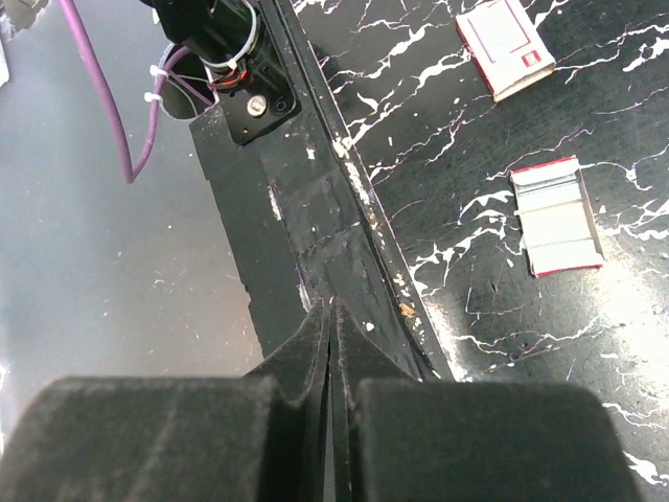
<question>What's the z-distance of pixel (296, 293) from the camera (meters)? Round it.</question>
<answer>Approx. 0.33 meters</answer>
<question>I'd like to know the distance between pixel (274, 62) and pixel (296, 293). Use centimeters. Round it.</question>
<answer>Approx. 20 centimeters</answer>
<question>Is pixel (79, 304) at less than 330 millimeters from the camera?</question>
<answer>No</answer>
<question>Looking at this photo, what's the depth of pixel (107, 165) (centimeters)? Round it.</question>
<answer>Approx. 44 centimeters</answer>
